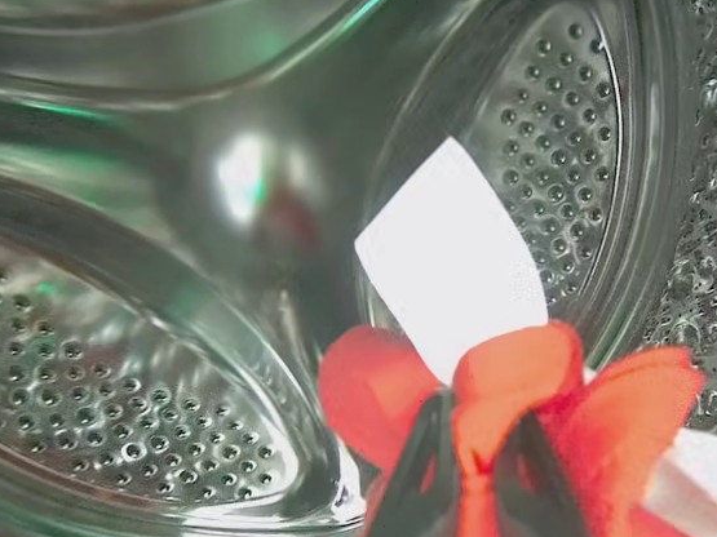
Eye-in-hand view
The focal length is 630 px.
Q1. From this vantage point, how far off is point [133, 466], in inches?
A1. 15.3 in, roughly.

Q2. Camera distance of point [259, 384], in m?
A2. Its depth is about 0.394 m.

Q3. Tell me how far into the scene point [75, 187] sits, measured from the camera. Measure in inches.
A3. Point [75, 187] sits about 14.4 in away.

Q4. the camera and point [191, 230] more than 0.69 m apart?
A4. nope

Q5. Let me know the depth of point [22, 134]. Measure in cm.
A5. Roughly 35.4 cm from the viewpoint.

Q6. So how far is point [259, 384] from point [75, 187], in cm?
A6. Roughly 14.4 cm in a straight line.

